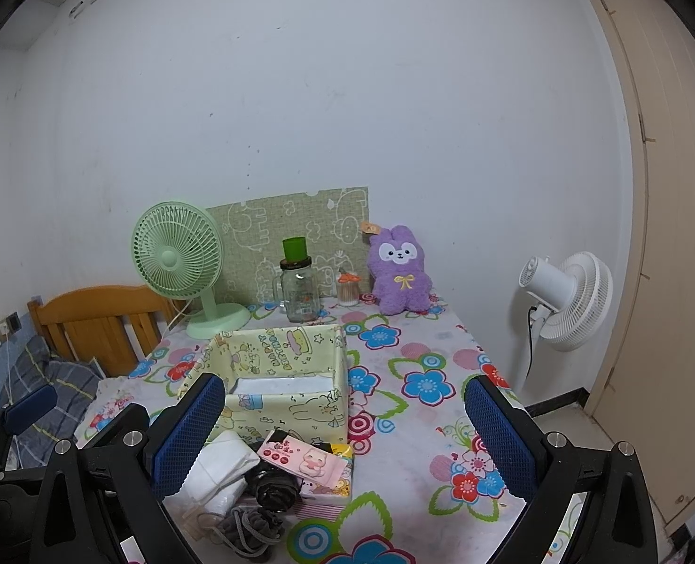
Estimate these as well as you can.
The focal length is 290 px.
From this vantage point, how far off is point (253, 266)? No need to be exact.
75 cm

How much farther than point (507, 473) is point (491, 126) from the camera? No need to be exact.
58 cm

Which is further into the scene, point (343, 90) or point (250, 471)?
point (343, 90)

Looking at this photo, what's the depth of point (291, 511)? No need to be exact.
23 cm

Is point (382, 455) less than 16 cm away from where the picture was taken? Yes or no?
no

